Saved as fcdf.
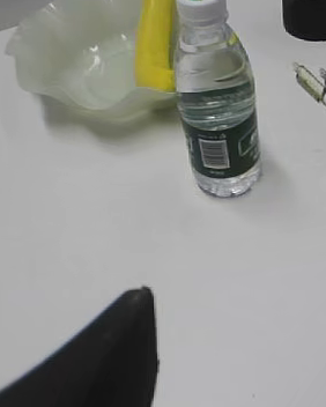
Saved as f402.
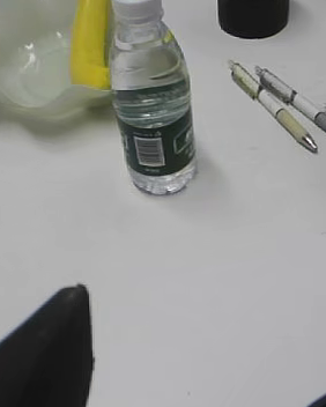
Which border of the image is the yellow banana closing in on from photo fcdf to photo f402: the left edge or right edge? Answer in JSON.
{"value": "left edge"}

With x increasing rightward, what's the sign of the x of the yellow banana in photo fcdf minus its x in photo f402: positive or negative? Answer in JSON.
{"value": "positive"}

